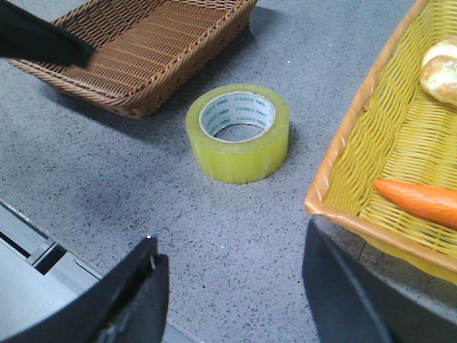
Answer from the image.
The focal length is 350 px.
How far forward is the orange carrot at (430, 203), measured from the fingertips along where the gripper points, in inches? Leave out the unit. 6.6
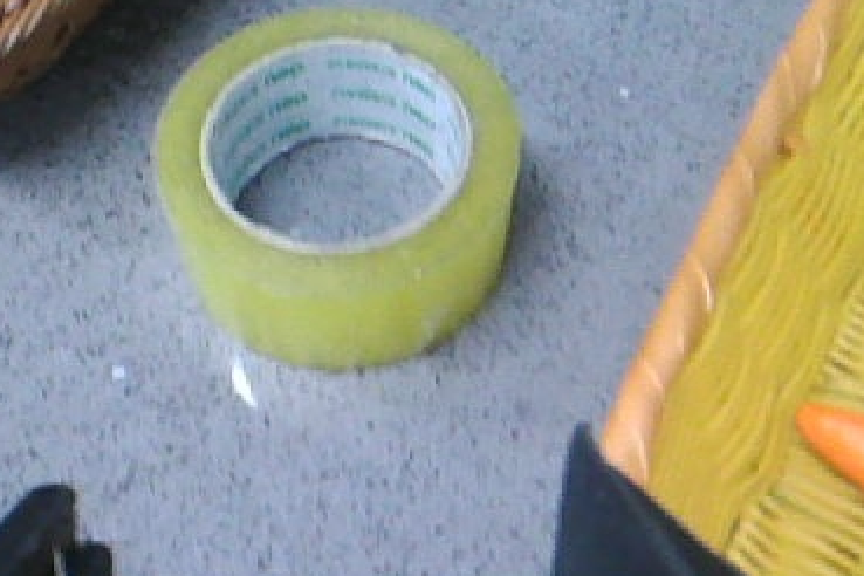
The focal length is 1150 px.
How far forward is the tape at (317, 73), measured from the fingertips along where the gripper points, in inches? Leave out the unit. 10.9
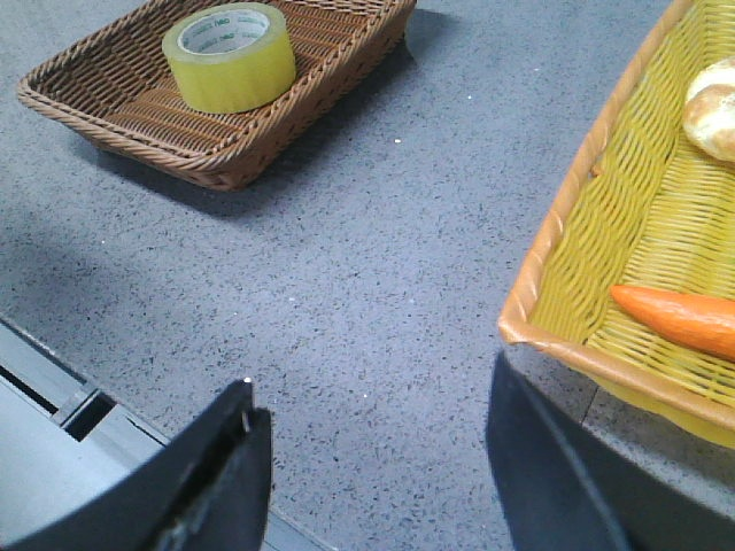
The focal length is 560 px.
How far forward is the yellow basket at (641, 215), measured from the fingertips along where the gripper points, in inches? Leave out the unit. 10.4
